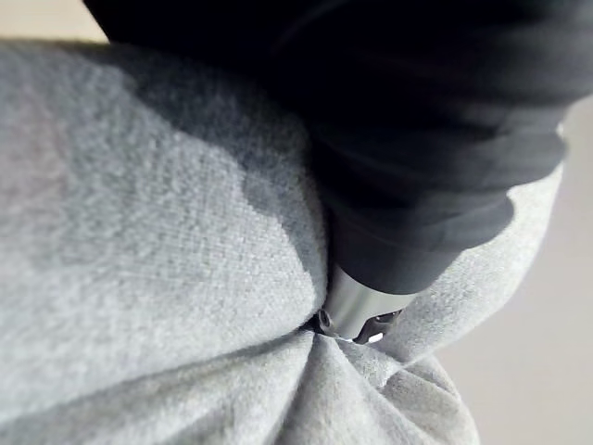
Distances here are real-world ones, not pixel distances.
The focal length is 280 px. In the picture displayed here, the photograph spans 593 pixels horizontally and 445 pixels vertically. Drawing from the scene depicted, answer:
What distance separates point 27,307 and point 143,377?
2.6cm

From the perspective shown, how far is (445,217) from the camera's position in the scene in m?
0.06

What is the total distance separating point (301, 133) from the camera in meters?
0.07

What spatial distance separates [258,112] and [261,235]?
0.090ft

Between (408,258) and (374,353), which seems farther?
(374,353)

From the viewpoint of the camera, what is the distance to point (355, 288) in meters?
0.07

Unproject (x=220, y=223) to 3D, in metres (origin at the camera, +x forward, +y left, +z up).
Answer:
(0.061, 0.018, 0.002)

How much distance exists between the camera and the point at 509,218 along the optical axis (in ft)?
0.23

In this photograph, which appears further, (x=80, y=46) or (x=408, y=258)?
(x=408, y=258)

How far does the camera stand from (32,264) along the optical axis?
0.162ft

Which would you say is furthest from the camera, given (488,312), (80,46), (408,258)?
(488,312)

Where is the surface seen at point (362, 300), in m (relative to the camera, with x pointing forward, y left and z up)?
(0.076, -0.016, -0.019)

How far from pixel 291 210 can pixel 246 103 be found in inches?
1.00

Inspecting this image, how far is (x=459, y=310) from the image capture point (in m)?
0.09

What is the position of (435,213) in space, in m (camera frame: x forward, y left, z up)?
(0.062, -0.029, 0.004)

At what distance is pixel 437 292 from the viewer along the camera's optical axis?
0.294 ft

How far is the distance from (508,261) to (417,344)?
0.04 metres

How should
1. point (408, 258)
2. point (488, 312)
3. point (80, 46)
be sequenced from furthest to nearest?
point (488, 312)
point (408, 258)
point (80, 46)

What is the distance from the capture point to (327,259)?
7.2 cm

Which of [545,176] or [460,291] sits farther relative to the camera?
[460,291]

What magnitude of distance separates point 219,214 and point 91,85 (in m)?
0.03

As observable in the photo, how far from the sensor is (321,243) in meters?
0.07
